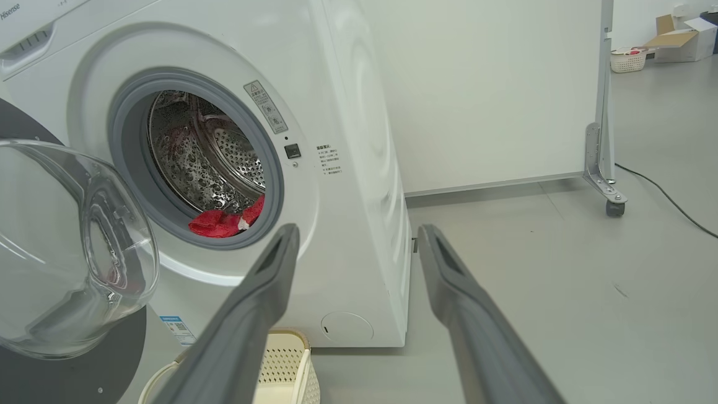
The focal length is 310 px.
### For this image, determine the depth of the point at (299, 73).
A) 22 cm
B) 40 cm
B)

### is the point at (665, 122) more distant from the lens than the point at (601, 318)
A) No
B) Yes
B)

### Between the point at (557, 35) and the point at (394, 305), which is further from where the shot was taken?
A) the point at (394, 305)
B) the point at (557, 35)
B)

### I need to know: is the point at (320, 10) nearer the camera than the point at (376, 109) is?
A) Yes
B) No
A)

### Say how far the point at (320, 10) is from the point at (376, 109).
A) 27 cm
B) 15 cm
A)

